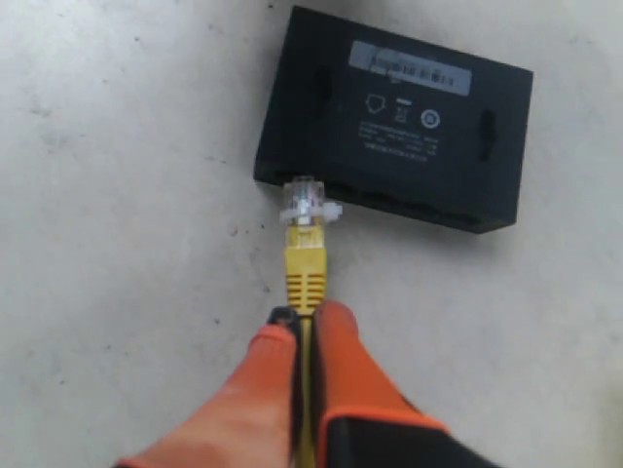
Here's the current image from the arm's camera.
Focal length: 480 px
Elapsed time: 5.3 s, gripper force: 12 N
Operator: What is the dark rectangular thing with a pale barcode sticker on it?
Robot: It looks like a small network box, such as an Ethernet switch, lying with its label side up.
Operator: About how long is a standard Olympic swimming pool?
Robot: 50 metres
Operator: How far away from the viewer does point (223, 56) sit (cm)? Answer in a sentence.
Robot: Point (223, 56) sits about 16.8 cm away.
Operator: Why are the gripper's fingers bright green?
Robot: They aren't green; the gripper's fingers are orange-red with some black.
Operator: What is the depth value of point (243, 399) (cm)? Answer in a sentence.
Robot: I'd say 7.5 cm.
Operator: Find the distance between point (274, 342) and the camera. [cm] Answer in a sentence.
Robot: It's roughly 9.5 cm from the lens.
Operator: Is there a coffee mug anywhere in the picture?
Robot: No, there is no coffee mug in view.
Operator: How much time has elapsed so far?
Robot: 5.3 seconds have elapsed.
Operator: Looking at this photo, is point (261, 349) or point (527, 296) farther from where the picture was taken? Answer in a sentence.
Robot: That's point (527, 296).
